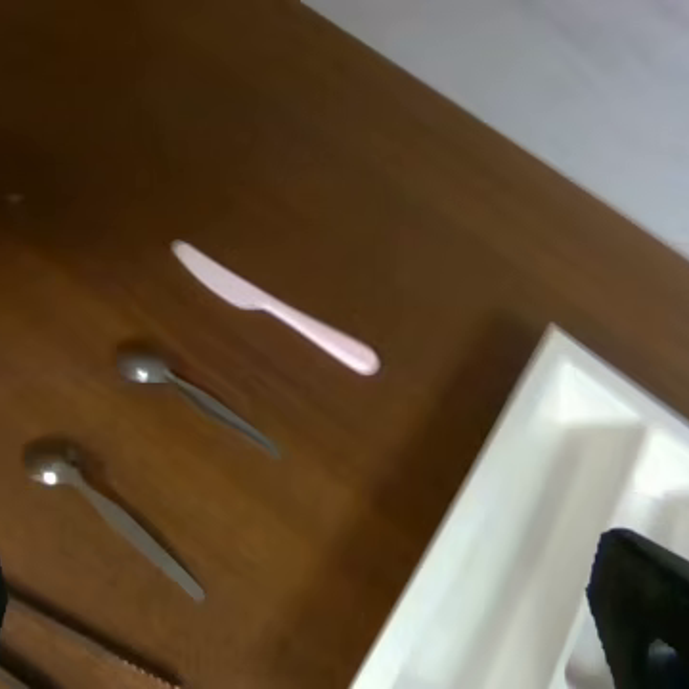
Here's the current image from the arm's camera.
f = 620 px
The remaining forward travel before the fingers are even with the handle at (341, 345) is 33.6 cm.
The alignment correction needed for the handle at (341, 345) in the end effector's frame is 2.8 cm to the right and 12.7 cm down.
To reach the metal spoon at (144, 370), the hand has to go left.
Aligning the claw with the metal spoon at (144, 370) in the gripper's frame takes 10.3 cm to the left and 12.0 cm down.
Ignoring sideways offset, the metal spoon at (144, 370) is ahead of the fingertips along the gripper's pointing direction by 28.6 cm.
